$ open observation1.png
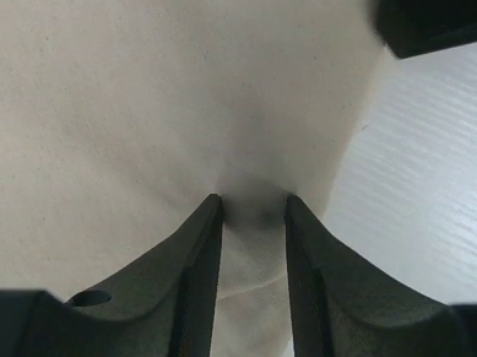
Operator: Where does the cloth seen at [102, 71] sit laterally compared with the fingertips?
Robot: Left: 0.048 m.
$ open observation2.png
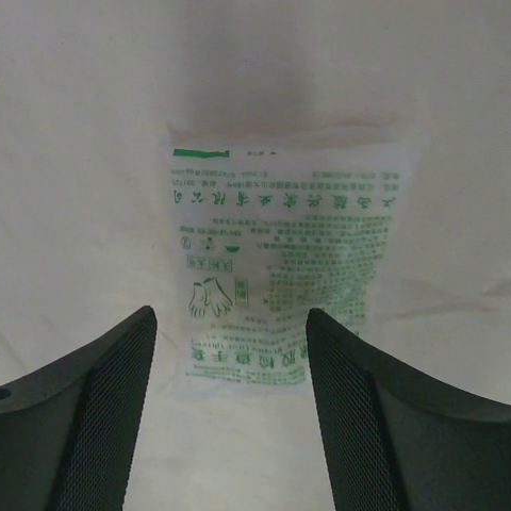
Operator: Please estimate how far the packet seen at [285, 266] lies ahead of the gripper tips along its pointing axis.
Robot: 0.010 m.
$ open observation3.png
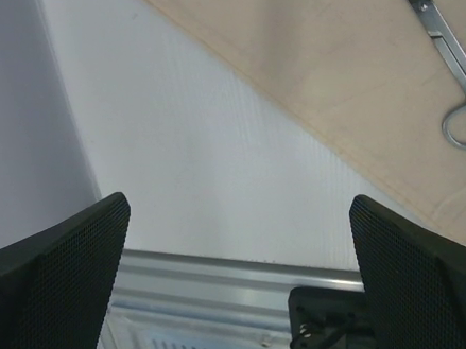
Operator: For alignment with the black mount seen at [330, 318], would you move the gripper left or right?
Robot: Right.
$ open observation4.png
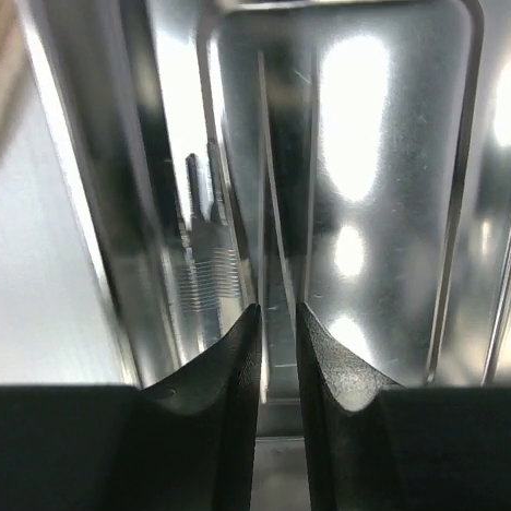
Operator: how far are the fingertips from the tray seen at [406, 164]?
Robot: 0.073 m.
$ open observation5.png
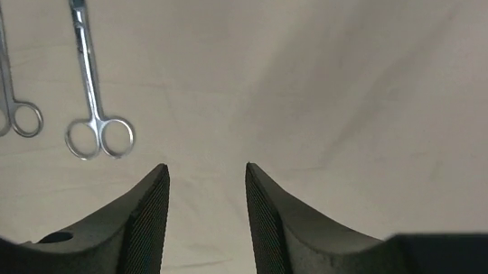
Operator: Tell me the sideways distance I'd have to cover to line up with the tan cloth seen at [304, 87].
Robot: Right: 0.066 m.
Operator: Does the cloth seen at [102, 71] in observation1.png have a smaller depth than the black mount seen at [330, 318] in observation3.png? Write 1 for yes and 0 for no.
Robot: 1
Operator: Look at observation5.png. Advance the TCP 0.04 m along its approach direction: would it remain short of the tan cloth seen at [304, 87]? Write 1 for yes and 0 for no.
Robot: 1
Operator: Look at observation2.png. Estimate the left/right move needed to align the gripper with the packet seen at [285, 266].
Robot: Right: 0.019 m.
